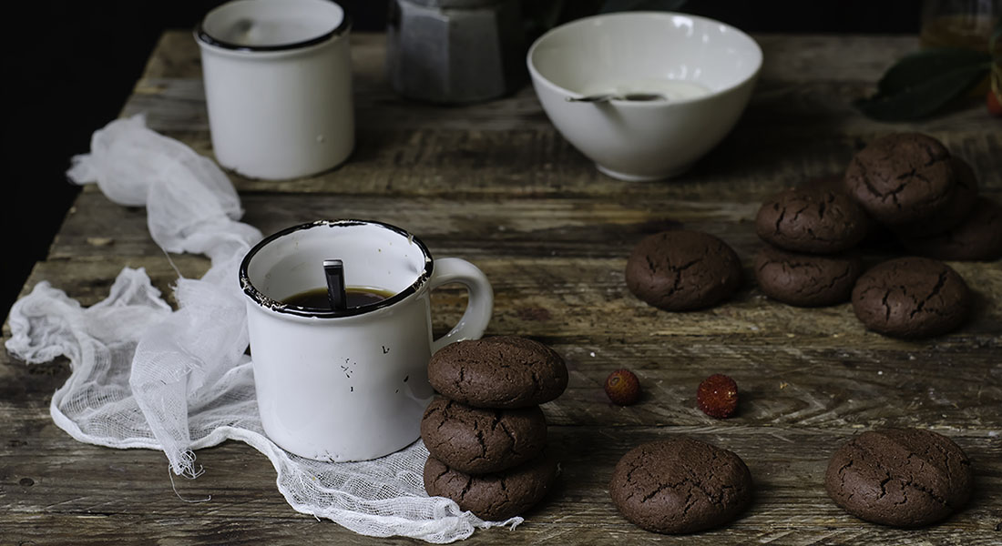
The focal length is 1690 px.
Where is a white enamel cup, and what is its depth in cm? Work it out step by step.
Position in the image: (350, 347)
Edges: (308, 457), (388, 225)
Apparent size = sqrt((388 - 308)^2 + (457 - 225)^2) = 245 px
Actual size: about 10.7 cm
Distance = focal length * actual size / apparent size = 1690 * 10.7 / 245 = 73.8 cm
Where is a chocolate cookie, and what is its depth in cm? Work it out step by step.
Position in the image: (900, 477)
Edges: (824, 476), (972, 478)
Apparent size = sqrt((972 - 824)^2 + (478 - 476)^2) = 148 px
Actual size: about 6.1 cm
Distance = focal length * actual size / apparent size = 1690 * 6.1 / 148 = 69.7 cm
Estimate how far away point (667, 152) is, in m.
0.939
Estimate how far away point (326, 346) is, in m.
0.710
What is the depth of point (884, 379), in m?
0.786
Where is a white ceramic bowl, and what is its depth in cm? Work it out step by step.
Position in the image: (645, 66)
Edges: (535, 88), (753, 85)
Apparent size = sqrt((753 - 535)^2 + (88 - 85)^2) = 218 px
Actual size: about 12.8 cm
Distance = focal length * actual size / apparent size = 1690 * 12.8 / 218 = 99.2 cm
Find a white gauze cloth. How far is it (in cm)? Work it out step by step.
Position in the image: (196, 348)
Edges: (71, 168), (428, 541)
Apparent size = sqrt((428 - 71)^2 + (541 - 168)^2) = 516 px
Actual size: about 24.4 cm
Distance = focal length * actual size / apparent size = 1690 * 24.4 / 516 = 79.9 cm
